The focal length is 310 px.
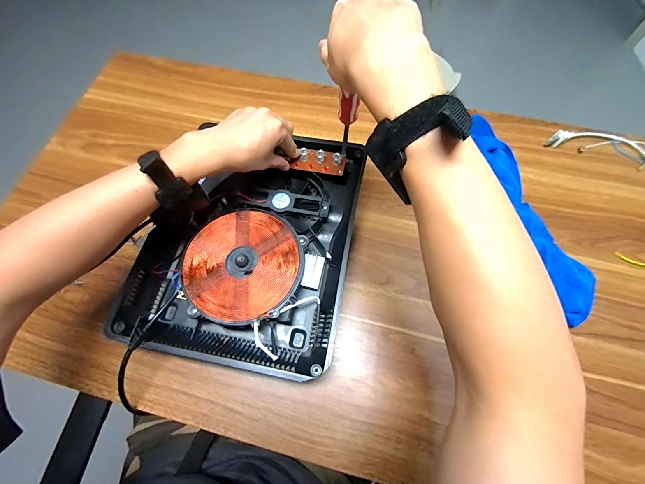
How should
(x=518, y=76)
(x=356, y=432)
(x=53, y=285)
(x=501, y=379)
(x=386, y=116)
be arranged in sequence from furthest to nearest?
(x=518, y=76) → (x=356, y=432) → (x=53, y=285) → (x=386, y=116) → (x=501, y=379)

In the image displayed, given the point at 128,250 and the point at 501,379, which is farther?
the point at 128,250

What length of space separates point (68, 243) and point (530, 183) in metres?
0.619

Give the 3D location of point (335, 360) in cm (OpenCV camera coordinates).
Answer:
(1.7, 15.7, 40.4)

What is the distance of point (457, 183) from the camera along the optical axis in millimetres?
188

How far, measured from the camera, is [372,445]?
0.361 meters

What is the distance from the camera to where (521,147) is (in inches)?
20.82

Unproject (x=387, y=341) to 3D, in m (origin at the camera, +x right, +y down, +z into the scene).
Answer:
(0.086, 0.132, 0.405)

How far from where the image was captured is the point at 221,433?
0.373 m

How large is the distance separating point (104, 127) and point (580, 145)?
0.861 meters

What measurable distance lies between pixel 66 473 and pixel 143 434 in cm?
9.7

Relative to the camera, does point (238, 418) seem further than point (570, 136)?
No

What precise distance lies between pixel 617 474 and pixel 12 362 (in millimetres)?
765

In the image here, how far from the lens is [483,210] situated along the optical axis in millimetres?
184

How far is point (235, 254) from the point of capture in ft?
1.333

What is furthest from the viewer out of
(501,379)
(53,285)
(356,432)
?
(356,432)

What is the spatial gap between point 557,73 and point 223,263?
2696mm

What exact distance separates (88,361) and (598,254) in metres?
0.734

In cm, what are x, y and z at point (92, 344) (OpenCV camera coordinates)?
(-31.1, 13.8, 41.5)

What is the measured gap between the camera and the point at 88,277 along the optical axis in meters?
0.457

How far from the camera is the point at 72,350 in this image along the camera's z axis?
0.418 m

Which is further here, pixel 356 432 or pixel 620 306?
pixel 620 306

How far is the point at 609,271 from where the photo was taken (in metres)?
0.442
